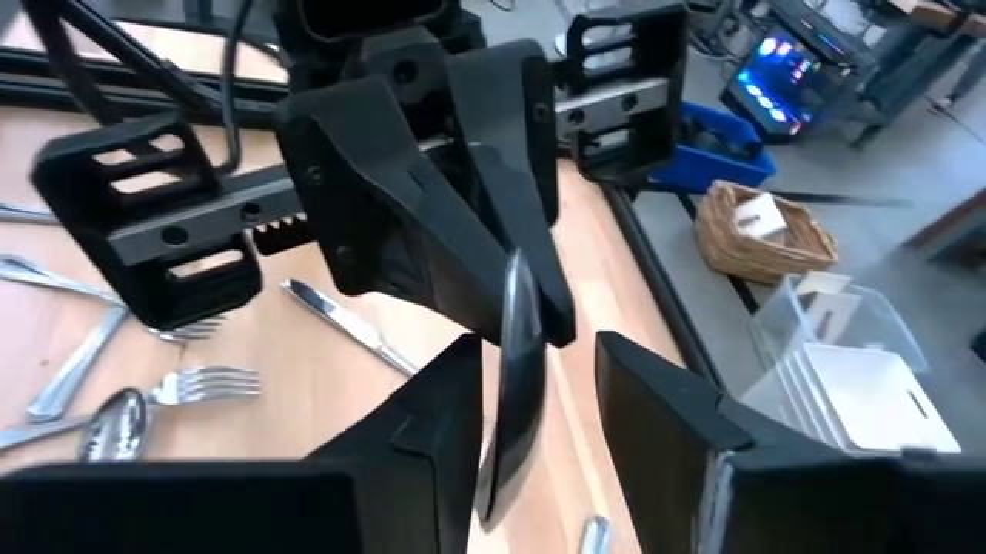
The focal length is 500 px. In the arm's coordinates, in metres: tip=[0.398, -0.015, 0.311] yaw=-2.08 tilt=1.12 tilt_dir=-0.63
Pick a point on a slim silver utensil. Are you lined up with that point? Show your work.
Slim silver utensil: pixel (516, 354)
Spot straight below the gripper: (539, 358)
Offset right in the picture ≈ -0.011 m
Offset up in the picture ≈ -0.013 m
Picture right, in the arm's axes = (cos(yaw), sin(yaw)) = (cos(-2.08), sin(-2.08)) = (-0.487, -0.873)
Picture up, in the arm's axes = (-sin(yaw), cos(yaw)) = (0.873, -0.487)
Move = offset right * picture right + offset up * picture up = -0.011 * (-0.487, -0.873) + (-0.013) * (0.873, -0.487) = (-0.006, 0.016) m
Goal = tip + move = (0.398, -0.015) + (-0.006, 0.016) = (0.392, 0.001) m
Distance to move = sqrt((-0.006)^2 + 0.016^2) = 0.017 m
Lined up (within 0.02 m)? 0.017 < 0.02, so yes
